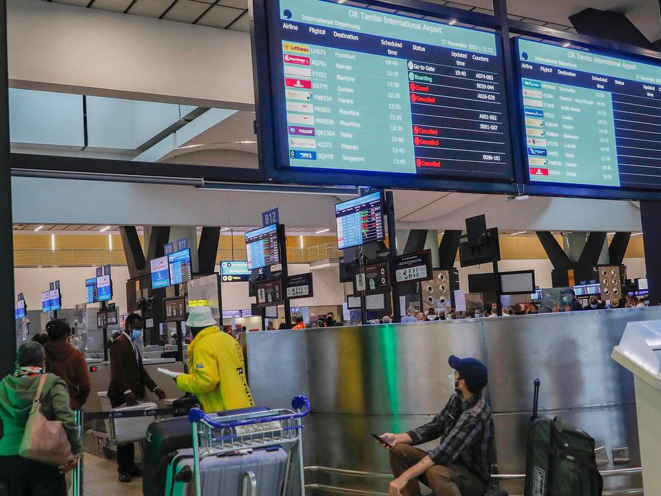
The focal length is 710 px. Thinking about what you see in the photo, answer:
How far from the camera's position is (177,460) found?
329 centimetres

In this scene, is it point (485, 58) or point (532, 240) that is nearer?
point (485, 58)

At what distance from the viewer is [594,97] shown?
218 inches

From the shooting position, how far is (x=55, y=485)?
3.98 meters

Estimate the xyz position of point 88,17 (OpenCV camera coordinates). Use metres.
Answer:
(-2.54, -2.42, 7.49)

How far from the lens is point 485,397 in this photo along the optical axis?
5.16 metres

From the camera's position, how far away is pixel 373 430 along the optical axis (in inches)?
212

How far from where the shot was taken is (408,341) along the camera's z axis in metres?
5.31

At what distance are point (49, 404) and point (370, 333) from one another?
243cm

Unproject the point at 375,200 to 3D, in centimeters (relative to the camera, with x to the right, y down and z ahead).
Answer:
(49, -52, 770)

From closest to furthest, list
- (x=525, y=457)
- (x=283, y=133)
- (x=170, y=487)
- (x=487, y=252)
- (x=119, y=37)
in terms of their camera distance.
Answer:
(x=170, y=487) < (x=283, y=133) < (x=525, y=457) < (x=487, y=252) < (x=119, y=37)

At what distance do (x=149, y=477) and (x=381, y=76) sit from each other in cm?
280

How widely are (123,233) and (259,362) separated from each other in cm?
1268

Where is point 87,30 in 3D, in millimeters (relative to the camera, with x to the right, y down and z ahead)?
(-2558, -2283, 7489)

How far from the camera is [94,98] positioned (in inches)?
502

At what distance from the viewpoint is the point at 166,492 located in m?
3.40

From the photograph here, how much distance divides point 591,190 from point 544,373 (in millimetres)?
1417

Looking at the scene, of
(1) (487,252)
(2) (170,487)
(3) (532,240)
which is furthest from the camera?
(3) (532,240)

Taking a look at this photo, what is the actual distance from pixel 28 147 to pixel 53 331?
649 cm

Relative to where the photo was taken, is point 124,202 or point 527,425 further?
point 124,202

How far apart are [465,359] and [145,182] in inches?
91.3

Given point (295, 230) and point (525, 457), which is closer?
point (525, 457)

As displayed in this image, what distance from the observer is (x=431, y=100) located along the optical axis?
15.7ft
